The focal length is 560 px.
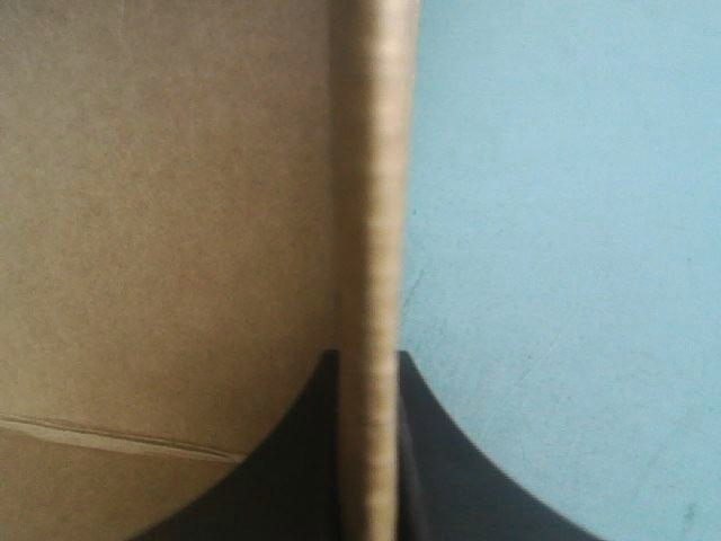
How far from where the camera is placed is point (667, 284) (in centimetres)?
34.6

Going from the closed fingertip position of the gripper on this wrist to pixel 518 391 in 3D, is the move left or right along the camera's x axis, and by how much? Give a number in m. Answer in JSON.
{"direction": "right", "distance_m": 0.093}

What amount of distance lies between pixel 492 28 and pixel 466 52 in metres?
0.03

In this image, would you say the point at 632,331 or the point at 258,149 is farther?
the point at 632,331

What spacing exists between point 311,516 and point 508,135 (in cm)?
33.4

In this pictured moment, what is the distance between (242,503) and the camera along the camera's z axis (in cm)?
6.6

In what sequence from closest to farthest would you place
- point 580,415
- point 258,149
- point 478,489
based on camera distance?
point 478,489 → point 258,149 → point 580,415

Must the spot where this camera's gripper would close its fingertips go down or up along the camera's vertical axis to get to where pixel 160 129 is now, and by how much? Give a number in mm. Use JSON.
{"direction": "up", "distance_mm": 65}

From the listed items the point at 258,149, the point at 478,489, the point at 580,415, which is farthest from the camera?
the point at 580,415

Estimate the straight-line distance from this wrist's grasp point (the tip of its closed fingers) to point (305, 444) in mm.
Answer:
42

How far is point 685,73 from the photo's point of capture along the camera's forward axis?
0.38 meters

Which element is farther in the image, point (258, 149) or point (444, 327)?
point (444, 327)

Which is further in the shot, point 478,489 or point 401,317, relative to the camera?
point 401,317

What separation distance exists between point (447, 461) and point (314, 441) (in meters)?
0.02

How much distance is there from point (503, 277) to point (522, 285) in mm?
13

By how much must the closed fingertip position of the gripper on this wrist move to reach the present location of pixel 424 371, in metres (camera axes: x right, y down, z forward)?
(0.037, 0.044, 0.209)

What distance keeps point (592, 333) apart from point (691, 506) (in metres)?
0.11

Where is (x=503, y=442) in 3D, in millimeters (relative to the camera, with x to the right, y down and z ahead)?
(83, 115, 324)

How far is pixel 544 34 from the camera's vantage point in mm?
382

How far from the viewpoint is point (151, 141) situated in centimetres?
16.1

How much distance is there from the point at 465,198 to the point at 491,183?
0.02 metres

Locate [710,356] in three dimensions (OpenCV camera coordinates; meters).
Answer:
(0.210, 0.067, 0.336)

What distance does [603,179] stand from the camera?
0.36 meters

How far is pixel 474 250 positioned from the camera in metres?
0.35

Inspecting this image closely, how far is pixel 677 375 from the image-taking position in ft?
1.10

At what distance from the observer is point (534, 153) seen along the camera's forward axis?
36.3 centimetres

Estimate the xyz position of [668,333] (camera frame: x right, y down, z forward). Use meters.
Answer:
(0.187, 0.054, 0.340)
